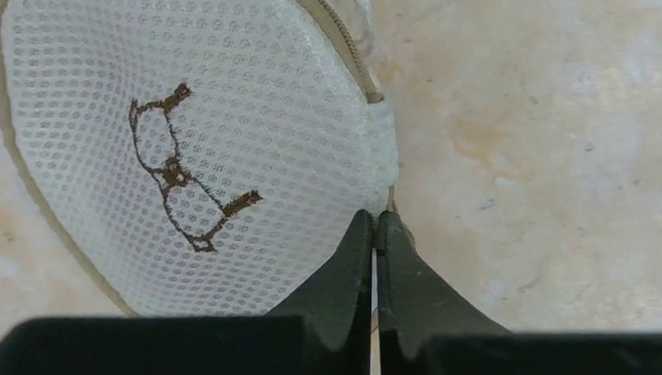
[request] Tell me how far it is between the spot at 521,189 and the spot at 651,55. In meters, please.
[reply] about 0.071 m
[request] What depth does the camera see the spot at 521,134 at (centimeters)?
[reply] about 20.9 cm
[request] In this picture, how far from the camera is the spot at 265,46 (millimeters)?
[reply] about 142 mm
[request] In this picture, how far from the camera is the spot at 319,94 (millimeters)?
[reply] about 141 mm
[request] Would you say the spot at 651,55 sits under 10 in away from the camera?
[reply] yes
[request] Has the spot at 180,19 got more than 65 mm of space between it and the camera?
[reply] yes
